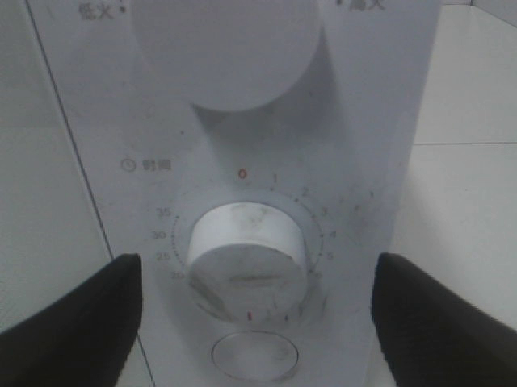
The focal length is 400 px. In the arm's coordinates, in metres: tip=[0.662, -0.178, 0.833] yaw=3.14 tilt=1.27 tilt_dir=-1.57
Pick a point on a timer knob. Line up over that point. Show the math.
Timer knob: at (247, 245)
Going straight down, the gripper lands at: (259, 282)
Offset right in the image ≈ -0.003 m
Offset up in the image ≈ 0.002 m
Image right, in the arm's axes = (cos(yaw), sin(yaw)) = (cos(3.14), sin(3.14)) = (-1.000, 0.002)
Image up, in the arm's axes = (-sin(yaw), cos(yaw)) = (-0.002, -1.000)
Move = offset right · image right + offset up · image up = -0.003 · (-1.000, 0.002) + 0.002 · (-0.002, -1.000) = (0.003, -0.002) m
Target = tip + move = (0.662, -0.178) + (0.003, -0.002) = (0.665, -0.180) m
Length of the move = √(0.003² + (-0.002)²) = 0.004 m
Lined up already (within 0.02 m)? 0.004 < 0.02, so yes
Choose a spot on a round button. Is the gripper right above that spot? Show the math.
Round button: at (254, 354)
Going straight down, the gripper lands at: (259, 282)
Offset right in the image ≈ -0.002 m
Offset up in the image ≈ 0.012 m, ignoring height (the point only appears below the landing spot because of the viewpoint)
Image right, in the arm's axes = (cos(yaw), sin(yaw)) = (cos(3.14), sin(3.14)) = (-1.000, 0.002)
Image up, in the arm's axes = (-sin(yaw), cos(yaw)) = (-0.002, -1.000)
Move = offset right · image right + offset up · image up = -0.002 · (-1.000, 0.002) + 0.012 · (-0.002, -1.000) = (0.002, -0.012) m
Target = tip + move = (0.662, -0.178) + (0.002, -0.012) = (0.664, -0.190) m
Length of the move = √(0.002² + (-0.012)²) = 0.012 m
Lined up (within 0.02 m)? 0.012 < 0.02, so yes
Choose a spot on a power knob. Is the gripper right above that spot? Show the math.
Power knob: at (226, 47)
Going straight down, the gripper lands at: (259, 282)
Offset right in the image ≈ -0.006 m
Offset up in the image ≈ 0.007 m
Image right, in the arm's axes = (cos(yaw), sin(yaw)) = (cos(3.14), sin(3.14)) = (-1.000, 0.002)
Image up, in the arm's axes = (-sin(yaw), cos(yaw)) = (-0.002, -1.000)
Move = offset right · image right + offset up · image up = -0.006 · (-1.000, 0.002) + 0.007 · (-0.002, -1.000) = (0.006, -0.007) m
Target = tip + move = (0.662, -0.178) + (0.006, -0.007) = (0.668, -0.185) m
Length of the move = √(0.006² + (-0.007)²) = 0.009 m
Lined up (within 0.02 m)? 0.009 < 0.02, so yes
